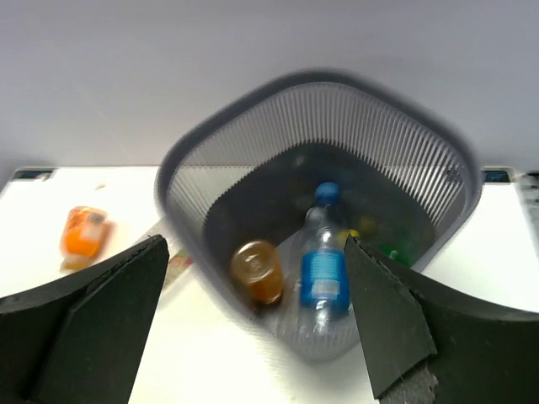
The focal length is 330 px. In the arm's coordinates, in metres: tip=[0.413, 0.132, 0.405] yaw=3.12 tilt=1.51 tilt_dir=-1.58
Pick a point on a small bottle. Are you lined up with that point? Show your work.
Small bottle: at (255, 264)
Where the gripper would land if it went straight down: (315, 376)
Error right in the picture ≈ -0.064 m
Error up in the picture ≈ 0.121 m
Picture right, in the arm's axes = (cos(yaw), sin(yaw)) = (cos(3.12), sin(3.12)) = (-1.000, 0.022)
Picture up, in the arm's axes = (-sin(yaw), cos(yaw)) = (-0.022, -1.000)
Move = error right × picture right + error up × picture up = -0.064 × (-1.000, 0.022) + 0.121 × (-0.022, -1.000) = (0.061, -0.122) m
New position = tip + move = (0.413, 0.132) + (0.061, -0.122) = (0.474, 0.010) m
Length of the move = √(0.061² + (-0.122)²) = 0.136 m
Lined up (within 0.02 m)? 0.136 ≥ 0.02, so no
